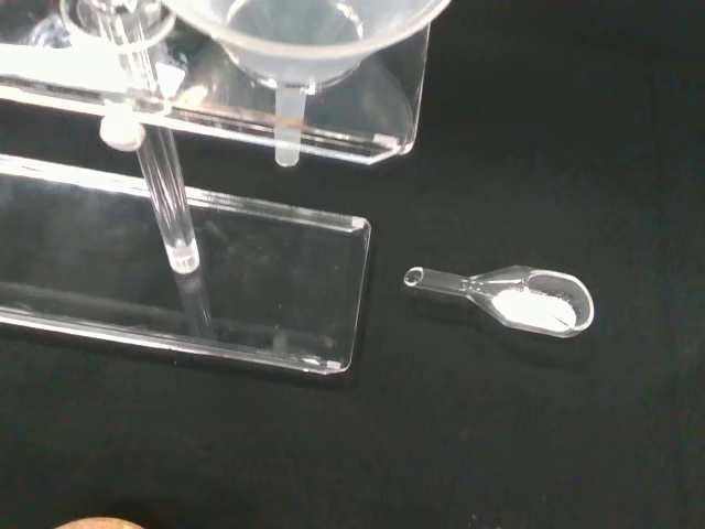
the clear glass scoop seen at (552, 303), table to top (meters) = 0.026
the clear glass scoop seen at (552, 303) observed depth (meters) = 0.380
